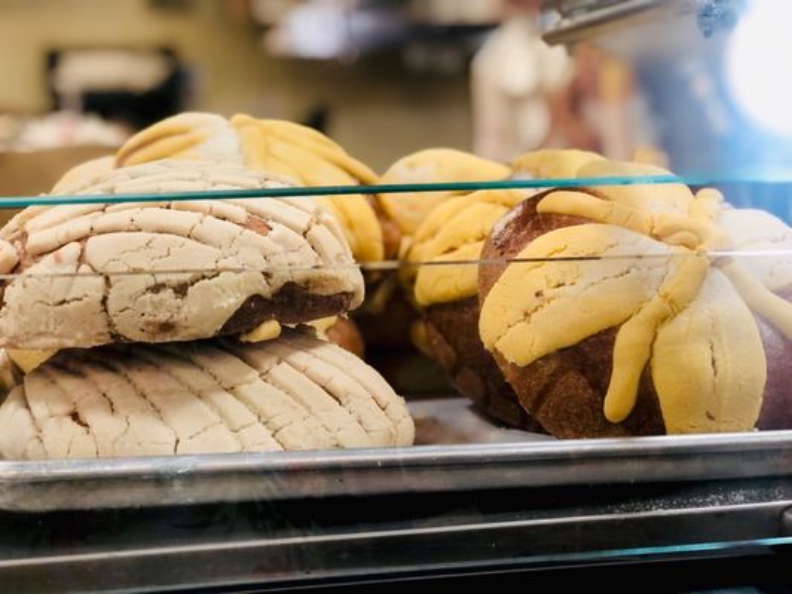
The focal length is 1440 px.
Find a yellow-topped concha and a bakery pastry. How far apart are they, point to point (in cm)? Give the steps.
Yellow-topped concha: at (461, 281), depth ≈ 56.1 cm
Bakery pastry: at (274, 158), depth ≈ 56.3 cm
Gap across the image ≈ 8.8 cm
Depth gap = 56.3 − 56.1 = 0.2 cm
Total distance = √(gap across the image² + depth gap²) = √(8.8² + 0.2²) = 8.8 cm
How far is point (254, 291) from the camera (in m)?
0.494
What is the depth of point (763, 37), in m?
0.550
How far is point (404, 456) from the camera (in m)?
0.490
